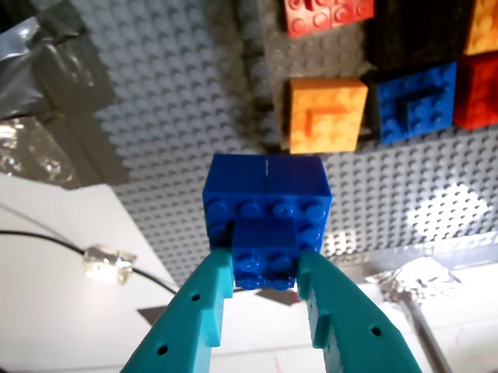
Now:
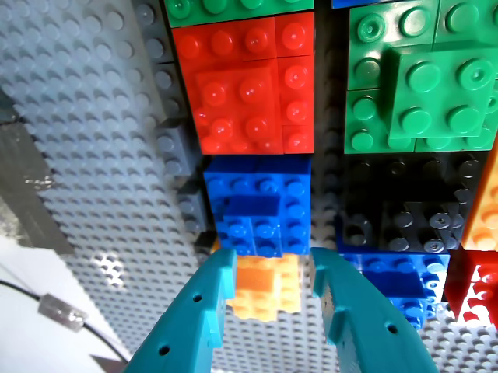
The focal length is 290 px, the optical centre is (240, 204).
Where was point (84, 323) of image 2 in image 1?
[133, 268]
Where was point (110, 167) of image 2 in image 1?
[169, 68]
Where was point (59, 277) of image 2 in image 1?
[109, 218]
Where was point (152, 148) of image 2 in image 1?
[209, 37]
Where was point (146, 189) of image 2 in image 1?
[201, 85]
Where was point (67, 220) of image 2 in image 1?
[124, 140]
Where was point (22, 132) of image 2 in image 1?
[85, 44]
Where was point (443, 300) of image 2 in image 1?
[449, 125]
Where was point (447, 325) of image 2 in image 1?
[451, 159]
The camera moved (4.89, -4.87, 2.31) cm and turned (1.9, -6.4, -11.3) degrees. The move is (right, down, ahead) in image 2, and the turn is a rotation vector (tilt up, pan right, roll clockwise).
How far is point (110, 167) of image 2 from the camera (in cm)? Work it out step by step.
Same point in image 1: (169, 68)
Lens distortion: small
With the camera's turn undone = (169, 68) rotated by (-1.9, 6.4, 11.3) degrees = (229, 74)
Shift in x = 229 - 110 = 119 px
Pixels from centre = 229 - 240 = -11 px
Depth = (focal length * move right - pixels from centre * move ahead) / shift = (290 * 4.89 - (-11) * 2.31) / 119 = (1418.1 - (-25.41)) / 119 = 1443.51 / 119 = 12.1 cm
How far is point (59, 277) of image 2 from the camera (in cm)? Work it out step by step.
Same point in image 1: (109, 218)
Lens distortion: small
With the camera's turn undone = (109, 218) rotated by (-1.9, 6.4, 11.3) degrees = (145, 205)
Shift in x = 145 - 59 = 86 px
Pixels from centre = 145 - 240 = -95 px
Depth = (focal length * move right - pixels from centre * move ahead) / shift = (290 * 4.89 - (-95) * 2.31) / 86 = (1418.1 - (-219.45)) / 86 = 1637.55 / 86 = 19.0 cm
